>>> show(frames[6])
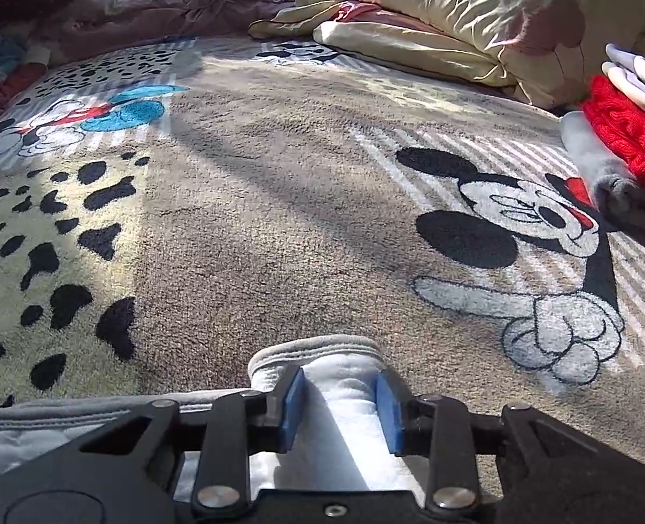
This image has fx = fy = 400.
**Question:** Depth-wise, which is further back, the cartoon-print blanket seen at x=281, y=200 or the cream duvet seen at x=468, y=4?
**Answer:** the cream duvet

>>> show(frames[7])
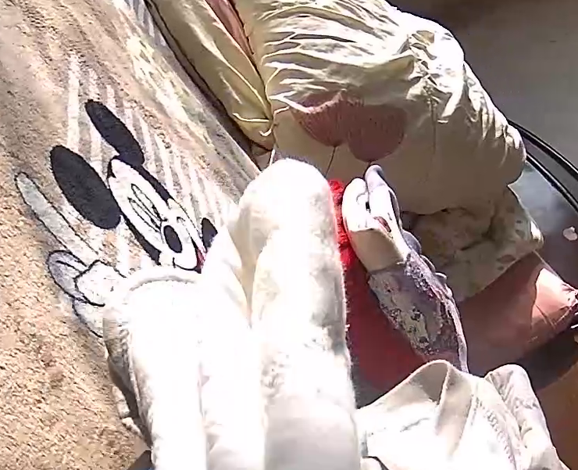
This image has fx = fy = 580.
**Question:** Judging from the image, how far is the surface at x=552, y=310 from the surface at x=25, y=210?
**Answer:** 38.4 inches

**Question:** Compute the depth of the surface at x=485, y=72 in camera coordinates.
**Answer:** 65.8 inches

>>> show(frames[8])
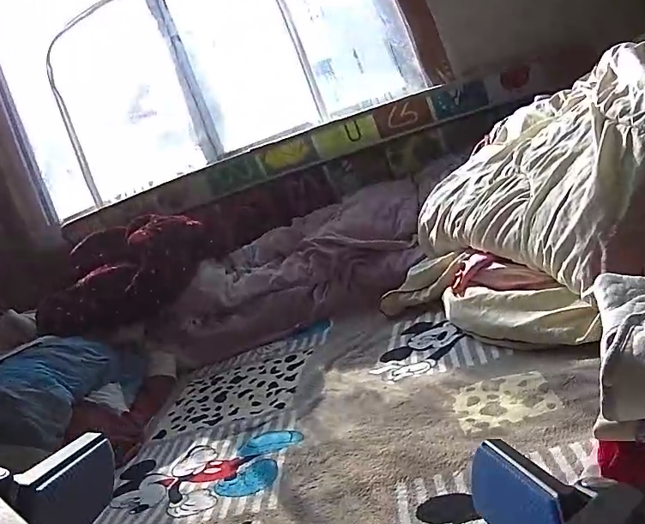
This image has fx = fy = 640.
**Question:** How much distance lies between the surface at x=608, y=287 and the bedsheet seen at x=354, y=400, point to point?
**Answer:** 21.0 inches

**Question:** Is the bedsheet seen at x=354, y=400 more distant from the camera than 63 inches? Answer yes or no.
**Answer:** no

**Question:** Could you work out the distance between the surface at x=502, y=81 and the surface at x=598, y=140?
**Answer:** 34.9 inches

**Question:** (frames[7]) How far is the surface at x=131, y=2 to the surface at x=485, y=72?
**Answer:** 48.3 inches

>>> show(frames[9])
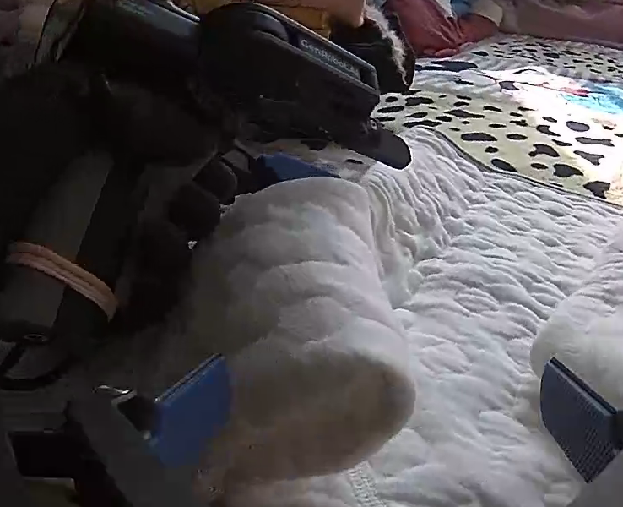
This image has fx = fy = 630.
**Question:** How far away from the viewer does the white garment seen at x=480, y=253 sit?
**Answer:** 12.4 inches

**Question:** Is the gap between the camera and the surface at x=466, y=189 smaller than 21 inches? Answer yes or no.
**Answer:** yes

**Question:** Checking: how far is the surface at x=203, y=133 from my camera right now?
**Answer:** 9.0 inches

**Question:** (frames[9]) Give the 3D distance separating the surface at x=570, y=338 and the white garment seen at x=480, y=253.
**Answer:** 4.0 inches

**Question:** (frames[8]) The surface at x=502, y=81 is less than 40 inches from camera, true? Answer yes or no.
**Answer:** no

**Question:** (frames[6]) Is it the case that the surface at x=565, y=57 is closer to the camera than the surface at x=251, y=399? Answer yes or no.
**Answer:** no

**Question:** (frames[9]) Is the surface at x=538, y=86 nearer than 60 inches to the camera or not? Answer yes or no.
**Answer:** yes

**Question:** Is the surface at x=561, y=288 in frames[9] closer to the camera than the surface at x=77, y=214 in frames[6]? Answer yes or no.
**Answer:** no

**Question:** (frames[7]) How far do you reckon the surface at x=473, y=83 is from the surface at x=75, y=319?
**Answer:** 35.6 inches

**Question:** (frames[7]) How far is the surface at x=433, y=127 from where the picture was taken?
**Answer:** 35.3 inches

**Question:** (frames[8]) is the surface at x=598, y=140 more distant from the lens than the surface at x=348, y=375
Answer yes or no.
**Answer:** no

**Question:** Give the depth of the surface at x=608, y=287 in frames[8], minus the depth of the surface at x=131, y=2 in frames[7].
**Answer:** -9.0 inches

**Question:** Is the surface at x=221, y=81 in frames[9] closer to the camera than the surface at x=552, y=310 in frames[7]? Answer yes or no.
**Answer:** yes

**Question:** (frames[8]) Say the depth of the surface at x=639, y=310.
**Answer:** 19.6 inches

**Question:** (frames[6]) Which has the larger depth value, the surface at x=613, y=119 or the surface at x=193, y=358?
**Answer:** the surface at x=613, y=119

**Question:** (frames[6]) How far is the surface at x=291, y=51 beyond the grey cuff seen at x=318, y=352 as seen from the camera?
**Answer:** 21.3 inches

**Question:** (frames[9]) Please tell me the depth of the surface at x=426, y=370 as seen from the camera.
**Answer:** 9.2 inches

